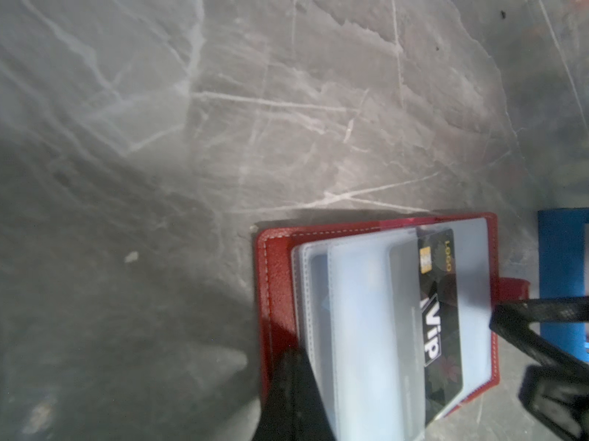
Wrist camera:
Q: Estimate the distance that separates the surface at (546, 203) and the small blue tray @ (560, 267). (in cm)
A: about 5 cm
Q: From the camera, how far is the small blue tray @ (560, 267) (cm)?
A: about 19 cm
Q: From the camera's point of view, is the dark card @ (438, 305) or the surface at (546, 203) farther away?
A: the surface at (546, 203)
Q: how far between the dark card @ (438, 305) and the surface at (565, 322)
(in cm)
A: about 7 cm
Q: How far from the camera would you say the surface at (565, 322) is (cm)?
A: about 13 cm
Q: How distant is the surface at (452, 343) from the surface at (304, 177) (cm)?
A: about 11 cm
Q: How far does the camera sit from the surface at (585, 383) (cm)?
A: about 9 cm
